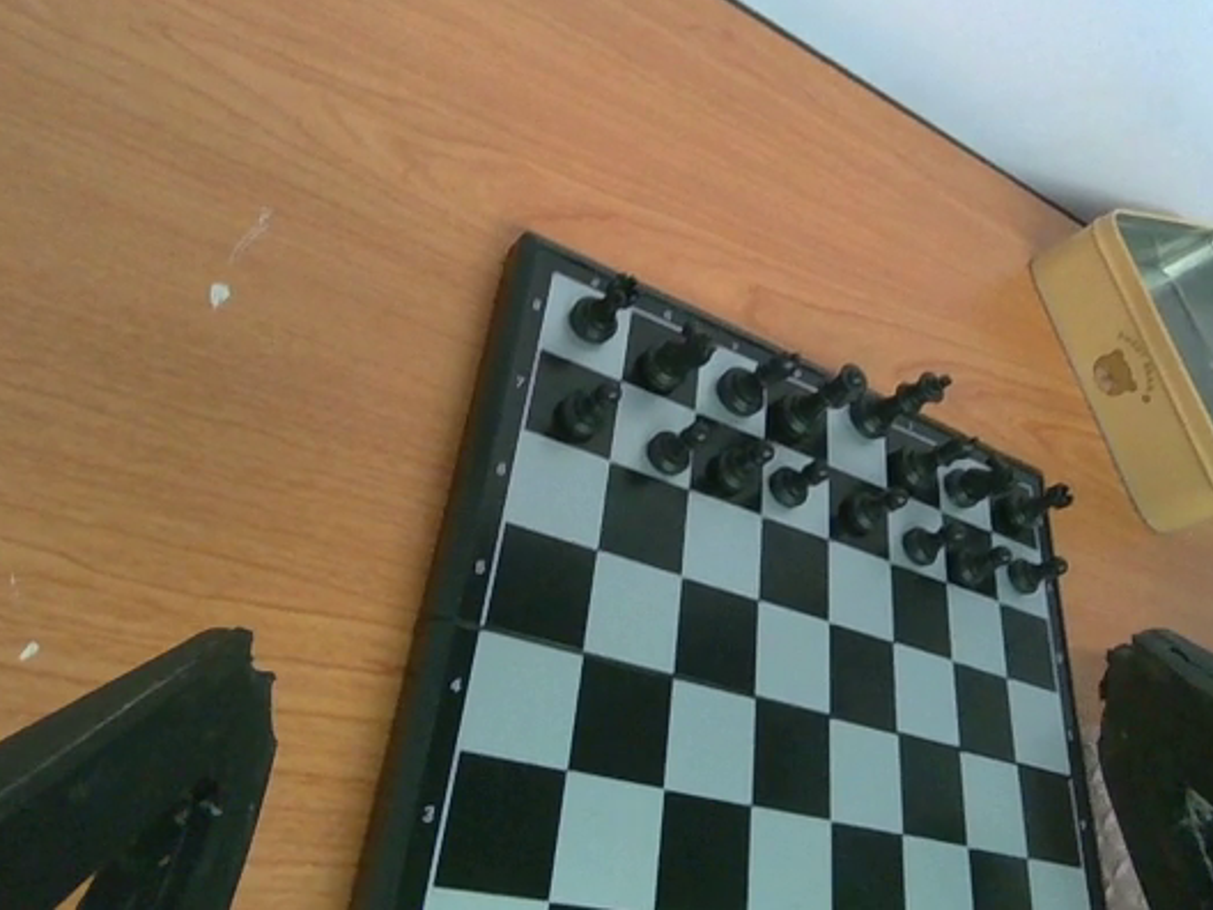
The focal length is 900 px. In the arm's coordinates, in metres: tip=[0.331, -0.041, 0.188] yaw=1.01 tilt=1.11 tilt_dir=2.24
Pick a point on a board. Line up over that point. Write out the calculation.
Board: at (690, 697)
Where the gripper would land: (290, 823)
Gap right in the image ≈ 0.107 m
Gap up in the image ≈ 0.041 m
Image right, in the arm's axes = (cos(yaw), sin(yaw)) = (cos(1.01), sin(1.01)) = (0.532, 0.847)
Image up, in the arm's axes = (-sin(yaw), cos(yaw)) = (-0.847, 0.532)
Move = gap right × image right + gap up × image up = 0.107 × (0.532, 0.847) + 0.041 × (-0.847, 0.532) = (0.022, 0.112) m
Goal = tip + move = (0.331, -0.041) + (0.022, 0.112) = (0.353, 0.071) m
Distance to move = √(0.022² + 0.112²) = 0.114 m
Lined up before the move (within 0.02 m)? 0.114 ≥ 0.02, so no
